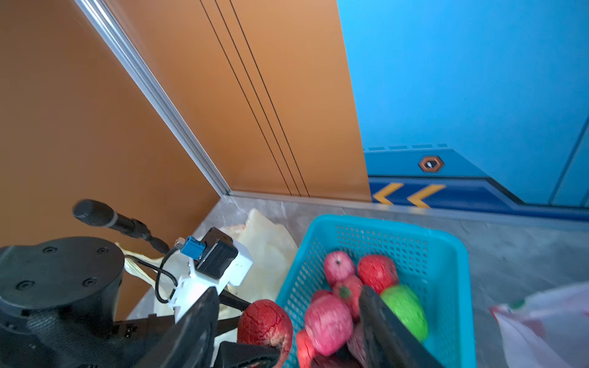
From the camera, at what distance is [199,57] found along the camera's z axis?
0.54 m

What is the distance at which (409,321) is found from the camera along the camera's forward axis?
31.4 cm

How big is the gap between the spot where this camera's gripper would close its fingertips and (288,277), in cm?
33.2

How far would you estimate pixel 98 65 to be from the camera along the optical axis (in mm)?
573

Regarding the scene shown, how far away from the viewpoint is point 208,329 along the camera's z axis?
84 mm

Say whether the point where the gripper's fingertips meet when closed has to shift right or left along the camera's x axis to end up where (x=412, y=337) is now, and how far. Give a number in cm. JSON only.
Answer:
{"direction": "right", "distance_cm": 3.9}

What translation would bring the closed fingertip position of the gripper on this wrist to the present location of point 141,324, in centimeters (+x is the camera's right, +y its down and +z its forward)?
(-13.8, 7.4, 9.6)

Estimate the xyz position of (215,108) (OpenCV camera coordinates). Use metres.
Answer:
(-0.224, -0.206, 0.629)

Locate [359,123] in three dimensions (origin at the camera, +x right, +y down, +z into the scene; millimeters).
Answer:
(159, -120, 467)

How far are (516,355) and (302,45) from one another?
1.695 feet

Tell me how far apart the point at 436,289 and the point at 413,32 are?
0.41 meters

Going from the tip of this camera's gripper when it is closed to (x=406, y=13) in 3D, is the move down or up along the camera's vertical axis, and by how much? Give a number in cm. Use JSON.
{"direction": "up", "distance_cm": 29.2}

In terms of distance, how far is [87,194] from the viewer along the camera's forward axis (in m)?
0.57

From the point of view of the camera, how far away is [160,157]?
2.327 ft

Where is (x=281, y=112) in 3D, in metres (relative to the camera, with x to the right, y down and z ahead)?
(-0.020, -0.164, 0.535)

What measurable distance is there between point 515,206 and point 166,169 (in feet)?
3.14

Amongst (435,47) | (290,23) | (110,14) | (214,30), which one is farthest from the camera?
(110,14)

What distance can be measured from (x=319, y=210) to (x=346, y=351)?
13.84 inches

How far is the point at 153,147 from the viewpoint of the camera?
2.273ft

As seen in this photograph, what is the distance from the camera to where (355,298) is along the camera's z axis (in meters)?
0.36

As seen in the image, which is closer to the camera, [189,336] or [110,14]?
[189,336]

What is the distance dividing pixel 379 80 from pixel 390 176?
0.23m

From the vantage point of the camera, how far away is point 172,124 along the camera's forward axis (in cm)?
72.3

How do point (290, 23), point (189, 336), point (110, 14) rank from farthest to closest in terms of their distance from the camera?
point (110, 14), point (290, 23), point (189, 336)

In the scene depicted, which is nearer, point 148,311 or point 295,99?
point 295,99

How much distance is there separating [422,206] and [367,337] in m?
0.54

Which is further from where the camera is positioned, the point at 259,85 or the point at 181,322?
the point at 259,85
